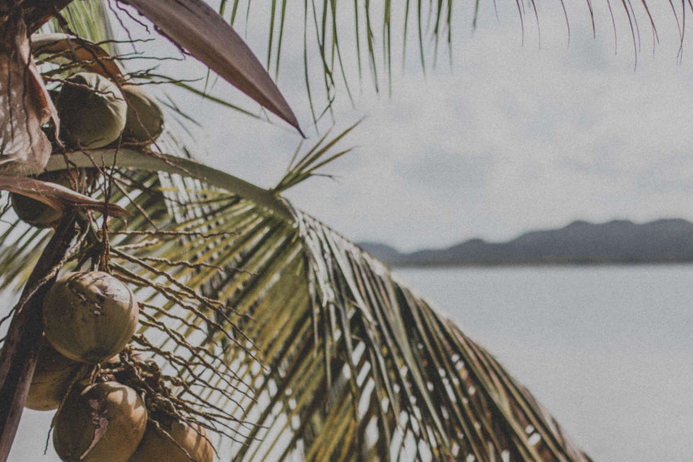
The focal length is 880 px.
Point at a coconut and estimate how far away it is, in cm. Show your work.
Pixel: (89, 315)
Opposite edges: (42, 316), (138, 315)
Apparent size = √((138 − 42)² + (316 − 315)²) = 96 px
True size ≈ 19.6 cm
Depth = focal length × true size / apparent size = 880 × 19.6 / 96 = 179.7 cm
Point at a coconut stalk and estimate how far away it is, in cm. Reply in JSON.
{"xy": [11, 382], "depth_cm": 179.2}
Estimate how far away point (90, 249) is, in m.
2.039
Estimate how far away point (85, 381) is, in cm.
200.2
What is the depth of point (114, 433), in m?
1.943
